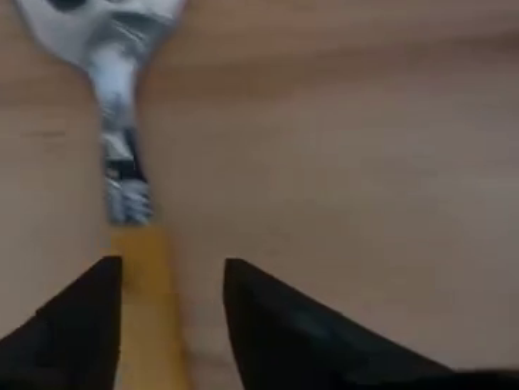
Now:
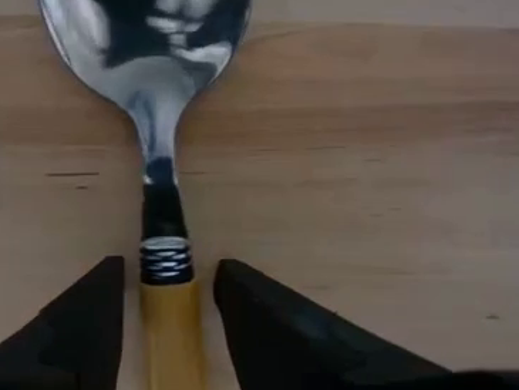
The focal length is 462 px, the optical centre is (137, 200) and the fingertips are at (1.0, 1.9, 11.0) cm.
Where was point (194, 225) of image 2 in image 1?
[156, 174]
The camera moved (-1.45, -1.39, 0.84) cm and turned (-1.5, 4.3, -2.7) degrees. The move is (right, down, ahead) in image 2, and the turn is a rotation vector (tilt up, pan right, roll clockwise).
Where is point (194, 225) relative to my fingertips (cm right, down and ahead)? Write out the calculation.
In image 1: (156, 174)
Lens distortion: small
Without the rotation = (156, 174) rotated by (1.5, -4.3, 2.7) degrees = (123, 162)
Parallax in x = 123 - 194 = -71 px
Pixels from centre = 123 - 137 = -14 px
Depth = (focal length * move right - pixels from centre * move ahead) / parallax = (462 * (-1.45) - (-14) * 0.84) / (-71) = (-669.9 - (-11.76)) / (-71) = -658.14 / (-71) = 9.3 cm
Right of the camera = (x - centre x) * depth / focal length = (194 - 137) * 9.3 / 462 = 1.1 cm
Down from the camera = (y - centre y) * depth / focal length = (225 - 200) * 9.3 / 462 = 0.5 cm
Offset = (right, down, depth) - fingertips = (1.1, 0.5, 9.3) - (1.0, 1.9, 11.0) = (0.1, -1.4, -1.7) cm
Would the fingertips close on that exact spot? no
